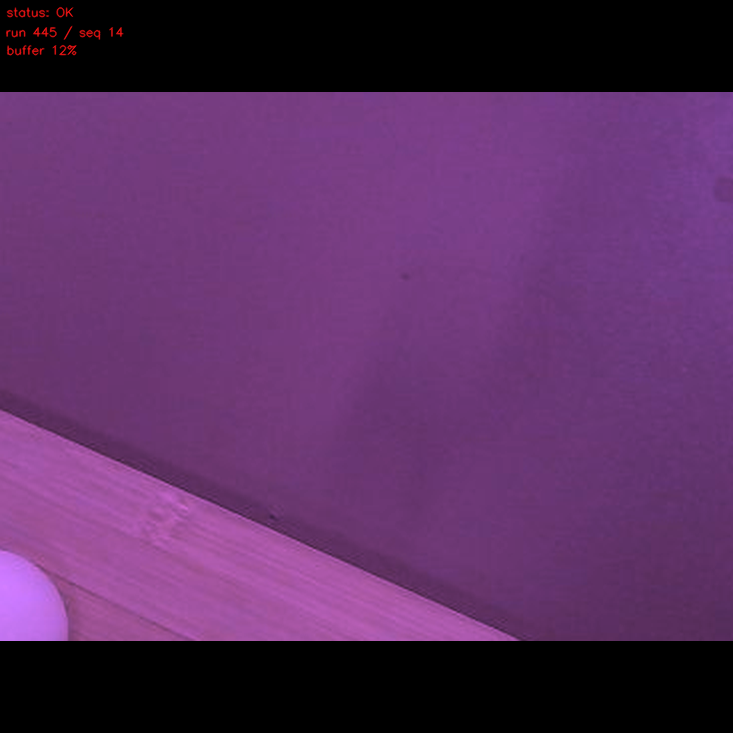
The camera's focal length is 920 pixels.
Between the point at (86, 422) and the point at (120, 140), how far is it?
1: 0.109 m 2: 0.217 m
1

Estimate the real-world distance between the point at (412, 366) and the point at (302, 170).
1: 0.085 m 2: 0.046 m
1

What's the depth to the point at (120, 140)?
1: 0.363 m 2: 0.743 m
1

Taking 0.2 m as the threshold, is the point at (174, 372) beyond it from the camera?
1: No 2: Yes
2

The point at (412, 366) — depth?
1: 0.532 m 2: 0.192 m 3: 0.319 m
3

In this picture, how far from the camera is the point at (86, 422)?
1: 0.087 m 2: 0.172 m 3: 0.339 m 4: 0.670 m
3

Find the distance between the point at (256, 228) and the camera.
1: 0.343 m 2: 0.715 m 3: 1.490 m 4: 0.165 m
1

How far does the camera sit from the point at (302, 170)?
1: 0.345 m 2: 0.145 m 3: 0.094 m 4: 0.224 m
1

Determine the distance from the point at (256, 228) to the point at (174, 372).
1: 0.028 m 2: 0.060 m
2

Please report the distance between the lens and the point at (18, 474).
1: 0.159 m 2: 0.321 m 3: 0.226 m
2

